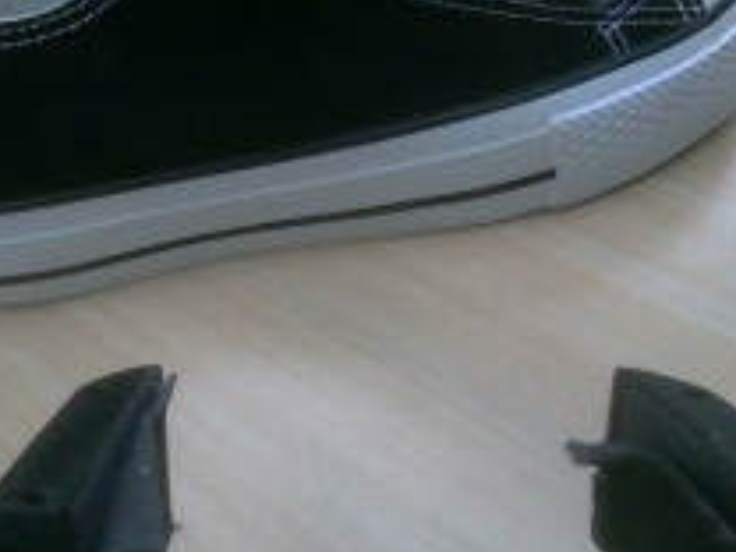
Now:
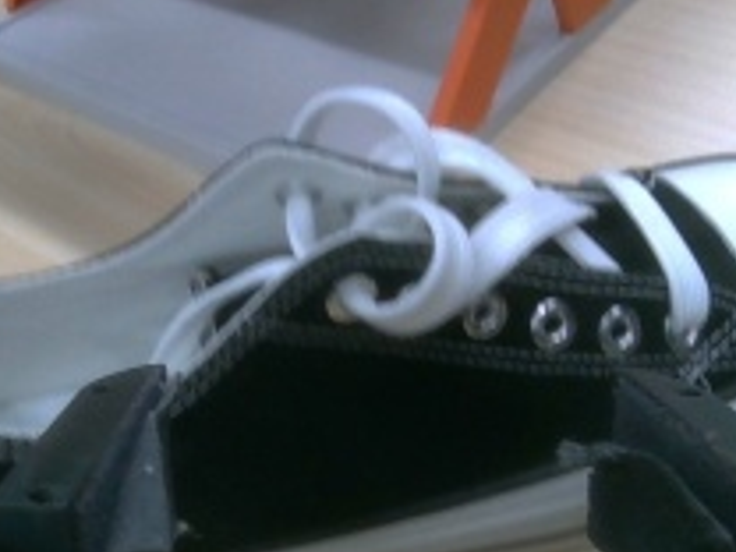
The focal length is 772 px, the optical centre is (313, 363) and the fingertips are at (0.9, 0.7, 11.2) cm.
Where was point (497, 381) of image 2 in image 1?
[413, 12]
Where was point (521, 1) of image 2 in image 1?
out of view
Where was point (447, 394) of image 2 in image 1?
[364, 18]
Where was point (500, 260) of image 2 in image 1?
out of view
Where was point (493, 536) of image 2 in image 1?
[417, 187]
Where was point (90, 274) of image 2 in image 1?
out of view
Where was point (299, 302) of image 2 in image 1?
out of view
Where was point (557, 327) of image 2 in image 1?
out of view
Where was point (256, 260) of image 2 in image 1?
out of view
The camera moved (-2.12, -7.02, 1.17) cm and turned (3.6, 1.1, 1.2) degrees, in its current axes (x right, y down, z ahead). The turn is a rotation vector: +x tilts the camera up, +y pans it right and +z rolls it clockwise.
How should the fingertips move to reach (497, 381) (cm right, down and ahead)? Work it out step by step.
In image 1: (413, 12)
Lens distortion: small
Without the rotation = (413, 12) rotated by (-3.6, -1.1, -1.2) degrees = (389, 68)
Disparity in y = 68 − 381 = -313 px
Pixels from centre = 68 − 363 = -295 px
Depth = (focal length × move down − pixels from centre × move ahead) / disparity = (772 × (-7.02) − (-295) × 1.17) / (-313) = (-5419.44 − (-345.15)) / (-313) = -5074.29 / (-313) = 16.2 cm
Right of the camera = (x − centre x) × depth / focal length = (497 − 313) × 16.2 / 772 = 3.9 cm
Down from the camera = (y − centre y) × depth / focal length = (381 − 363) × 16.2 / 772 = 0.4 cm
From the fingertips = (right, down, depth) − fingertips = (3.9, 0.4, 16.2) − (0.9, 0.7, 11.2) = (3.0, -0.3, 5.0) cm
Is that point where the fingertips would close? no
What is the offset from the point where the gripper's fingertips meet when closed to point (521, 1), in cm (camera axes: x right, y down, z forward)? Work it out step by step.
In image 1: out of view, so can't triangulate
Depth by eye ≈ 25.6 cm
Right of the camera = (x − centre x) × depth / focal length = (521 − 313) × 25.6 / 772 = 6.9 cm
Down from the camera = (y − centre y) × depth / focal length = (1 − 363) × 25.6 / 772 = -12.0 cm
From the fingertips = (right, down, depth) − fingertips = (6.9, -12.0, 25.6) − (0.9, 0.7, 11.2) = (6.0, -12.7, 14.4) cm
Is that point where the fingertips would close? no
